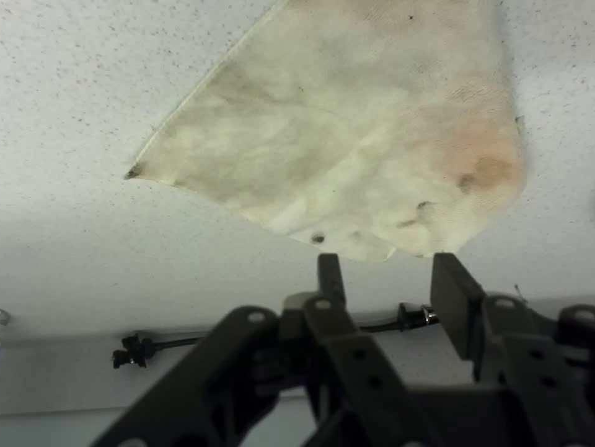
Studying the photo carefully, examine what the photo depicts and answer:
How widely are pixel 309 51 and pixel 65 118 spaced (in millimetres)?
176

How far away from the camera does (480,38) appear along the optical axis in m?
0.271

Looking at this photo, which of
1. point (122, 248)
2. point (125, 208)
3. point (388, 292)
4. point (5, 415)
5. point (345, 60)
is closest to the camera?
point (345, 60)

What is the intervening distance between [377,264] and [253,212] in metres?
0.183

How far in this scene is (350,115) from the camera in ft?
1.057

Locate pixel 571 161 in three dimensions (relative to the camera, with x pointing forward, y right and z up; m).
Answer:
(0.371, 0.224, 0.051)

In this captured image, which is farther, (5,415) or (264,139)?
(5,415)

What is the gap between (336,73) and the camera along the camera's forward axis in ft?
0.951

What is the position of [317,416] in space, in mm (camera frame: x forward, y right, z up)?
(114, 5, -49)

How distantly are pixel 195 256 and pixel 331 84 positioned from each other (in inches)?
10.84

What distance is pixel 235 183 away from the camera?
38.7cm

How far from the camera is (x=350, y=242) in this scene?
482 millimetres

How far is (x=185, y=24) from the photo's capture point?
25.9 cm

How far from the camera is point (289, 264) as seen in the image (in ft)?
1.717

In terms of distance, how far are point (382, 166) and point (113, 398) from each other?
580mm

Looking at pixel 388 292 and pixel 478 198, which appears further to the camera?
pixel 388 292

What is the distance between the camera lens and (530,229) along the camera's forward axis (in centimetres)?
46.6

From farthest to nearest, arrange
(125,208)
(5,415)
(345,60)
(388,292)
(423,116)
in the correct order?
(5,415)
(388,292)
(125,208)
(423,116)
(345,60)

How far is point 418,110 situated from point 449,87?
26 millimetres

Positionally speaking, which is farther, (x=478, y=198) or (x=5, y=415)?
(x=5, y=415)

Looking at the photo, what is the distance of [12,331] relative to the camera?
0.688 meters

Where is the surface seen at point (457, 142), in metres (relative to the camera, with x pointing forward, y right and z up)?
(0.346, 0.121, 0.062)

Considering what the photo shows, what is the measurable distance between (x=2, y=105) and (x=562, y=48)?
361mm
